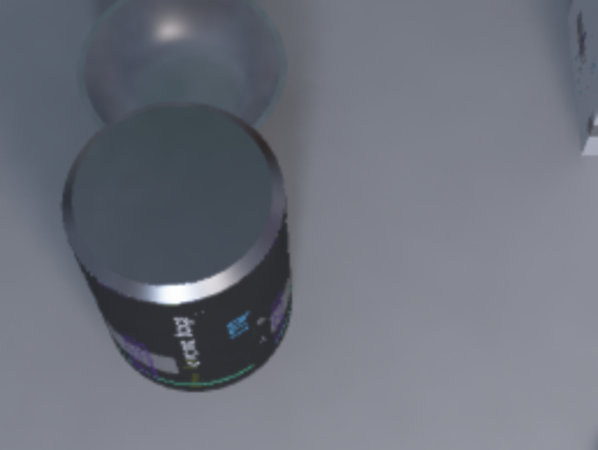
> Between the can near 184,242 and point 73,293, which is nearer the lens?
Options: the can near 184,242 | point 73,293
the can near 184,242
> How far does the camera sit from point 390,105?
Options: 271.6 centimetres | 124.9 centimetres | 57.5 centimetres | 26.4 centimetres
57.5 centimetres
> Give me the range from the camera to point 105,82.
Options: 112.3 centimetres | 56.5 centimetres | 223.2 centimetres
56.5 centimetres
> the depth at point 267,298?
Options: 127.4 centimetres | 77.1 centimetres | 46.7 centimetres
46.7 centimetres
